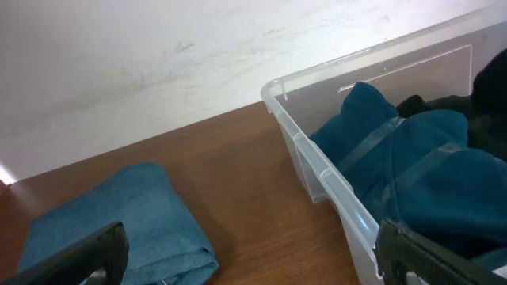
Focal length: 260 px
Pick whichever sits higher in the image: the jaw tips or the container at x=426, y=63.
The container at x=426, y=63
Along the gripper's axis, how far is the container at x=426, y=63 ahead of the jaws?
Roughly 11in
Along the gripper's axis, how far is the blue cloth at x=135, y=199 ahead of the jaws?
Roughly 8in
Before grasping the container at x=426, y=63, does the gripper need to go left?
No
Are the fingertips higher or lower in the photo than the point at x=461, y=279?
Higher
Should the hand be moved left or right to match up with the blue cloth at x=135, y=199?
Left
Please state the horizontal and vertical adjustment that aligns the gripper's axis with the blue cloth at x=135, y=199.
Left by 6in and down by 5in
